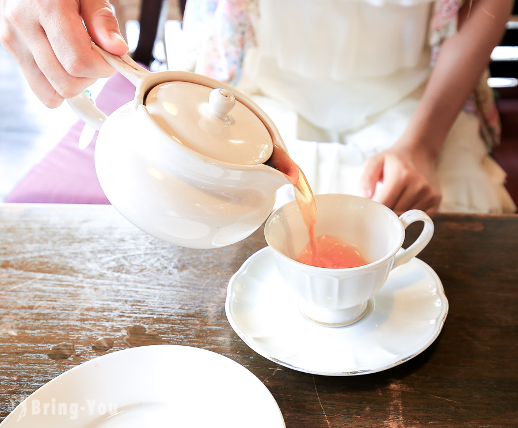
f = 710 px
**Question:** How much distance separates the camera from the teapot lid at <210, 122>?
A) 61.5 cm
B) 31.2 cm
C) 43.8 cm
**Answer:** C

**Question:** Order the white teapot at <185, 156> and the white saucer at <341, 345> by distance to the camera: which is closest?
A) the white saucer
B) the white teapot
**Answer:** B

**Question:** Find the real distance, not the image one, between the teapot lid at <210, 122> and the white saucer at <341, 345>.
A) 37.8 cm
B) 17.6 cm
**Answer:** B

